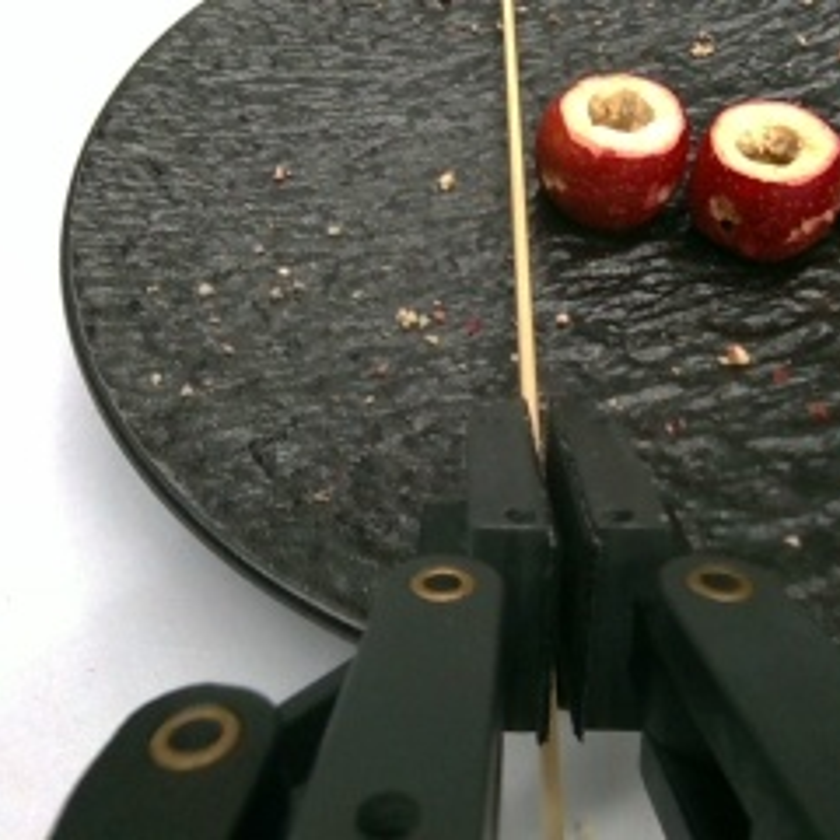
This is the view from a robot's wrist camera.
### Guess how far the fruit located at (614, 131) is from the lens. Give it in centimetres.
14.6cm

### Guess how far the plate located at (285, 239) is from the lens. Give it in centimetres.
14.9cm

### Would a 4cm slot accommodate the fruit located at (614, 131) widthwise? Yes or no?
yes

